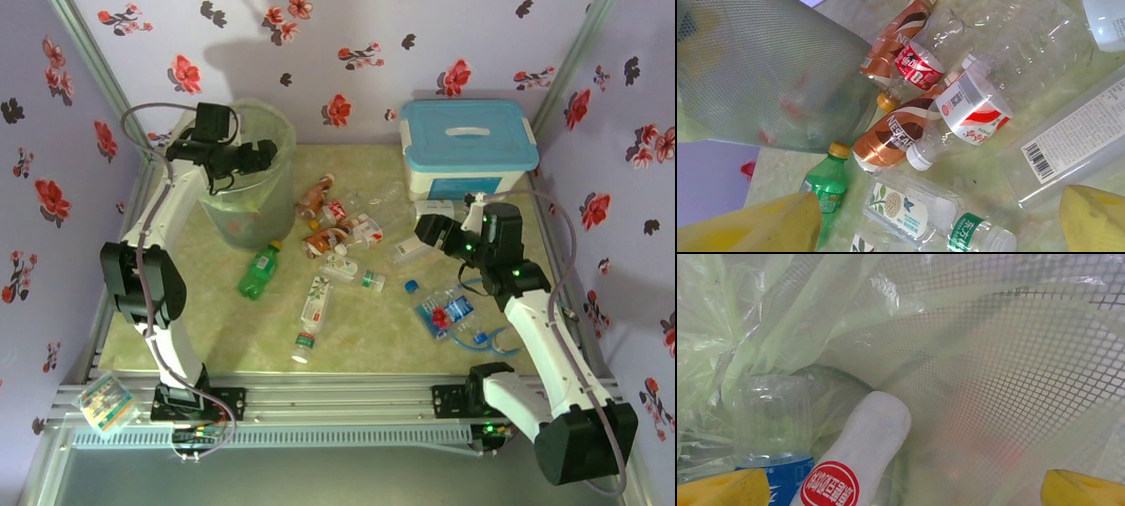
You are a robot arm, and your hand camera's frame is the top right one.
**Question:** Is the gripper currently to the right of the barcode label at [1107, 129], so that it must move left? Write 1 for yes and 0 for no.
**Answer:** 0

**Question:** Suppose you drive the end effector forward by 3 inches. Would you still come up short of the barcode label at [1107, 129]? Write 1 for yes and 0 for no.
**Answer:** 1

